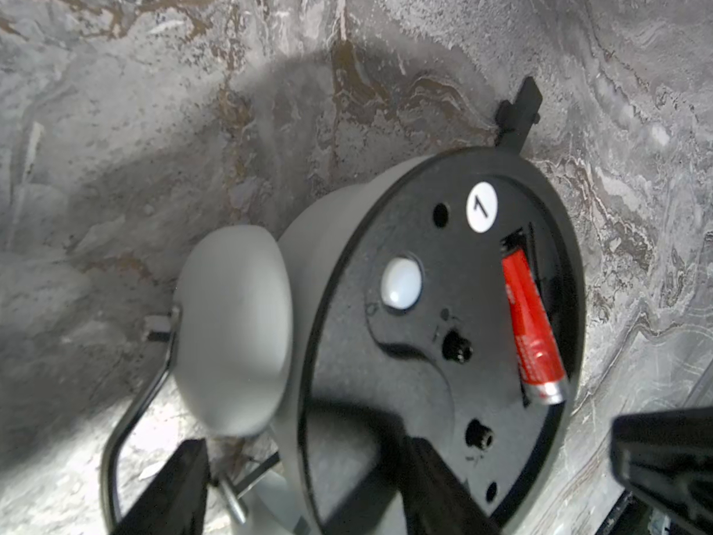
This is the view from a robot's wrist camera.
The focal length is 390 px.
Prompt: Looking at the image, how far left or right of the fingertips is the alarm at pixel (390,360)? Tell me briefly.
Response: It's 2.0 centimeters right.

Prompt: fingertips to the red battery at pixel (532,331), forward component along the gripper's axis only? Tell me briefly.
Response: Approx. 3.0 centimeters.

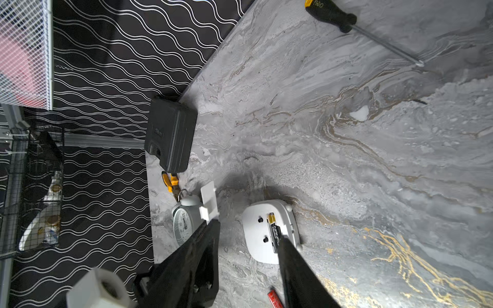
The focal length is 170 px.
Prompt: Looking at the image, how far left or right of the fingertips is the battery at pixel (274,229)? Tell me briefly.
Response: It's 5.6 centimeters right.

Prompt: fingertips to the battery at pixel (274,229), forward component along the gripper's axis only? Tell me briefly.
Response: Approx. 13.4 centimeters.

